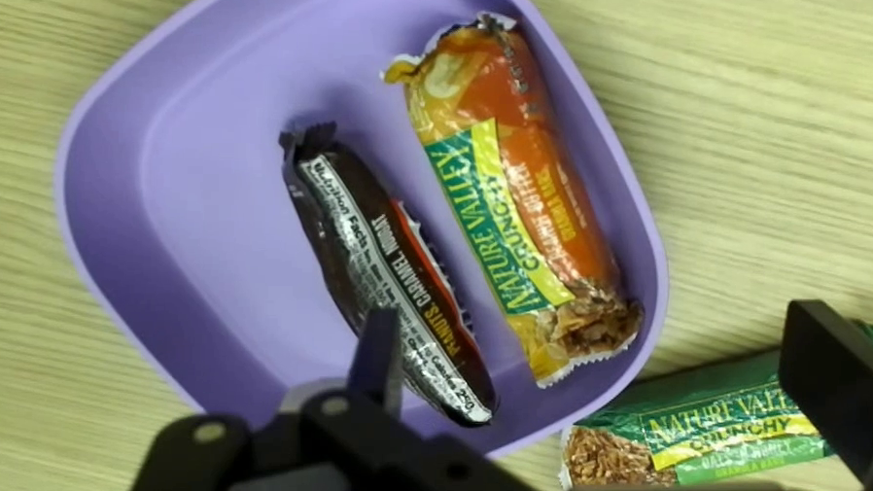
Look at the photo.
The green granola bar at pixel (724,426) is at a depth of 258 mm.
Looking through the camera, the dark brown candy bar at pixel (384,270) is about 239 mm away.
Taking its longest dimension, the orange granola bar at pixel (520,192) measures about 120 mm.
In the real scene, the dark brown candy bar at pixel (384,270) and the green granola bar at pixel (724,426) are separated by 136 mm, point to point.
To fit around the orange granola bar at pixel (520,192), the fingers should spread 40 mm.
